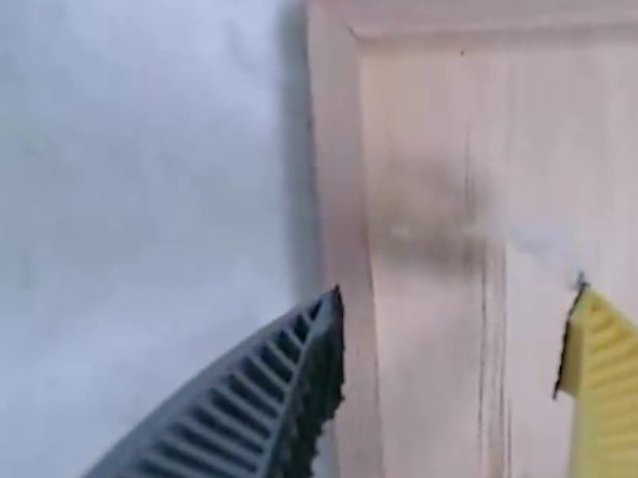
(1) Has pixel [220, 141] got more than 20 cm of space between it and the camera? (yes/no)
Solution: no
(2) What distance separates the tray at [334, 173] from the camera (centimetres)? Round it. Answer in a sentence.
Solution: The distance between the lens and the tray at [334, 173] is 12 cm.
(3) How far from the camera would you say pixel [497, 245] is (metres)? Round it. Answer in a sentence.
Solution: The distance between the lens and pixel [497, 245] is 0.13 m.
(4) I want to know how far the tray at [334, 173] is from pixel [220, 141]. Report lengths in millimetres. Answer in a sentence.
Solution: The tray at [334, 173] and pixel [220, 141] sit about 22 mm from each other.
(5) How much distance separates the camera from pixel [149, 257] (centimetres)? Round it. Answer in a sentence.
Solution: The camera is separated from pixel [149, 257] by 14 cm.
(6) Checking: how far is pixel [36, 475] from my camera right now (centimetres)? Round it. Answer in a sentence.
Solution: In this image, the depth of pixel [36, 475] is roughly 15 cm.
